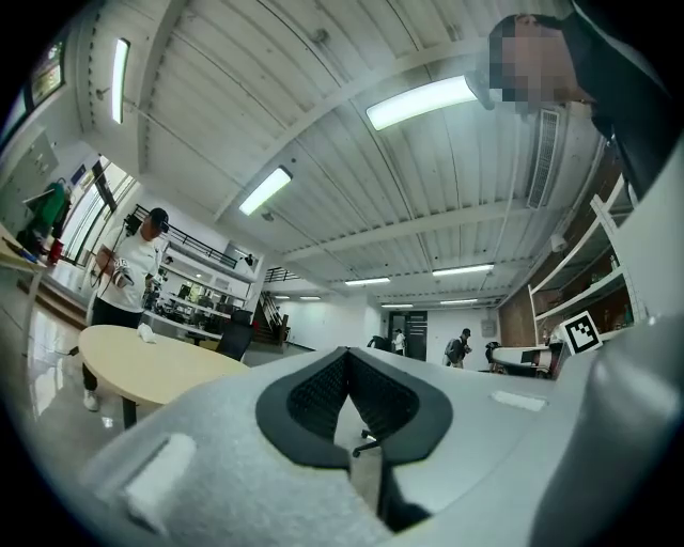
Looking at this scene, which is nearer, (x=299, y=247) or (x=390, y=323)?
(x=299, y=247)

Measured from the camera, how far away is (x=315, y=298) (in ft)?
20.046

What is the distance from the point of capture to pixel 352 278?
16.459 ft

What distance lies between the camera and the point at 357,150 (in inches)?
59.90

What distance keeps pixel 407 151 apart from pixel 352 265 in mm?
3037

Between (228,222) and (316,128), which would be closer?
(316,128)

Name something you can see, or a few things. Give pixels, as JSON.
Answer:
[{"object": "round table", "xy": [140, 364]}]

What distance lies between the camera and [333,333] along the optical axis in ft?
17.191

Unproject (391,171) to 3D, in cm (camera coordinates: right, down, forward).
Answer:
(54.6, -114.2, 168.6)

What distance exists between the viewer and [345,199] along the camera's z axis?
2.216m

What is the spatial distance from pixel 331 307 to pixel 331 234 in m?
3.343

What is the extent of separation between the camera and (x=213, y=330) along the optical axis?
2.495 m

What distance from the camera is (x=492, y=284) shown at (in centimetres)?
387.6

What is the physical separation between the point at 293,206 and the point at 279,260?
1.976 meters

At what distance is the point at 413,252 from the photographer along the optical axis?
322.9cm

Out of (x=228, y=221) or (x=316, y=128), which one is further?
(x=228, y=221)

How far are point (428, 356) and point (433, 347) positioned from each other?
355 mm

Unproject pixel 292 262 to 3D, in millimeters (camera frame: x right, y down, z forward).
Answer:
(-1492, -188, 4445)
